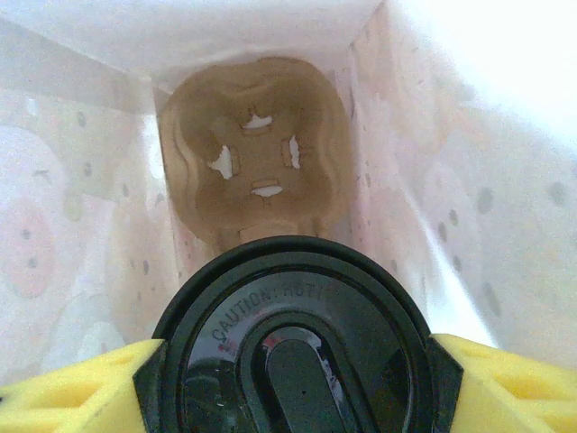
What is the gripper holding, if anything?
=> A cup with a black lid
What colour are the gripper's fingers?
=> Yellow
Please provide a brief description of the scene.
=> A gripper with yellow fingers holds a cup with a black lid, viewed from above. Beyond it, a brown moulded holder with slots in its base sits between pale surfaces patterned with soft spots and pastel shapes.
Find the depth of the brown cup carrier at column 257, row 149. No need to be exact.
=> 10 inches
